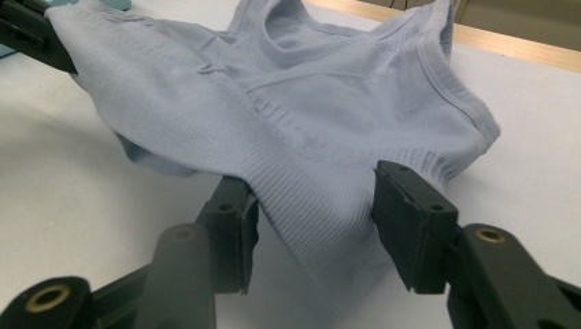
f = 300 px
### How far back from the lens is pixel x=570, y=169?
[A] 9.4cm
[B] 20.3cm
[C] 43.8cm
B

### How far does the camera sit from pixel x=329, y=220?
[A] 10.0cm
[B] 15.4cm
A

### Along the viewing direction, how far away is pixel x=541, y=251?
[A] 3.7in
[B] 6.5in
B

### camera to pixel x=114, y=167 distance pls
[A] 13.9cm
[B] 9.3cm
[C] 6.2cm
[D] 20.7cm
D

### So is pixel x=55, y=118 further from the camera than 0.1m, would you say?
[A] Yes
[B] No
A

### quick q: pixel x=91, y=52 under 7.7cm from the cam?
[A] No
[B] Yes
A

